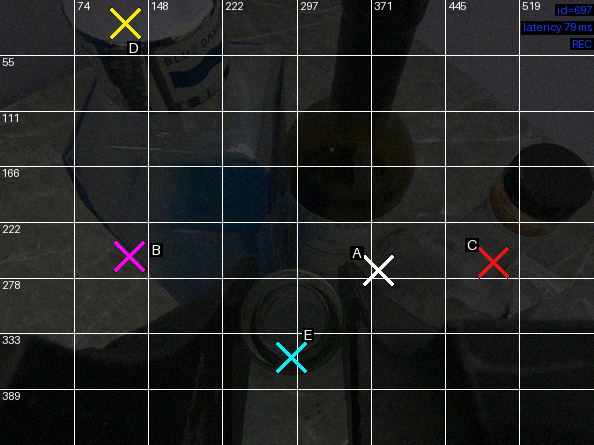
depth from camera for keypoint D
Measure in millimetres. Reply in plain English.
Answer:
The range from the camera to keypoint D is 87 millimeters.
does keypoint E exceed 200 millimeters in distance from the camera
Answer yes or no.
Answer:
no
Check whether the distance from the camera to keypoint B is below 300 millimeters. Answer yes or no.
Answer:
no
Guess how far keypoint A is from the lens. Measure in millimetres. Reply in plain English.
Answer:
Judging by eye, keypoint A is 252 millimeters from the camera.
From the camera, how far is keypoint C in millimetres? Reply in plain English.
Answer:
Judging by eye, keypoint C is 181 millimeters from the camera.
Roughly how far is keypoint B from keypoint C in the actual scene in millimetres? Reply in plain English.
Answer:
Measured in 3D, the distance from keypoint B to keypoint C is 328 millimeters.
